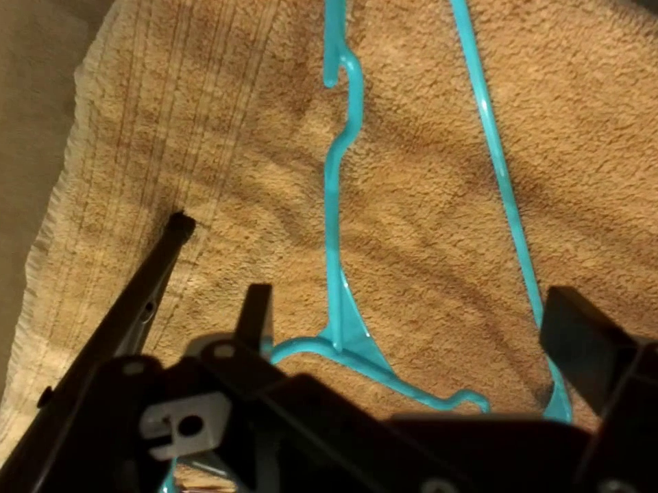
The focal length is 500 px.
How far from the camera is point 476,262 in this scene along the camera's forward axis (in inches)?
12.38

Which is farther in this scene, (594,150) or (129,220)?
(129,220)

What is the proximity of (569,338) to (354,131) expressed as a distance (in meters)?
0.158

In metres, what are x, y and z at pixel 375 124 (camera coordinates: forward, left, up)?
(0.265, -0.024, 0.064)

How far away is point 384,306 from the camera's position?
13.45 inches

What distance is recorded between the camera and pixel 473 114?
0.261 meters

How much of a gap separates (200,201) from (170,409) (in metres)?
0.213

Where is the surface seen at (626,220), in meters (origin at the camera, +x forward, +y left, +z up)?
(0.288, -0.166, 0.015)

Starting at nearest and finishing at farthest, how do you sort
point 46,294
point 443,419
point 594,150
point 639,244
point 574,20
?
1. point 443,419
2. point 574,20
3. point 594,150
4. point 639,244
5. point 46,294

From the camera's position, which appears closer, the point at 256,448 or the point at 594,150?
the point at 256,448

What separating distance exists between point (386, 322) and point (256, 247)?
0.105 m

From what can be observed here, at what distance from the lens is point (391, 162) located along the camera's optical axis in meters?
0.272

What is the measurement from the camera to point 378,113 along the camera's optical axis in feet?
0.861

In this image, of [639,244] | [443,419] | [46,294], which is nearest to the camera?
[443,419]

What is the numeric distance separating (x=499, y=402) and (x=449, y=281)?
0.127 metres

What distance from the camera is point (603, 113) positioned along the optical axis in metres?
0.255

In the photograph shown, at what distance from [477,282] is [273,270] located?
0.425 feet

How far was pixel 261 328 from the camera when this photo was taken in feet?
0.418

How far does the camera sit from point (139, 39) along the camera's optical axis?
0.254 m

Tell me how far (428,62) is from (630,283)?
0.188 metres

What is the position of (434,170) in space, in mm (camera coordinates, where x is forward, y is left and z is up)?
(281, -58, 42)

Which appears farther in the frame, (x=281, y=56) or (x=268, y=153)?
(x=268, y=153)

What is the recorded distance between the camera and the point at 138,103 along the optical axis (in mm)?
275
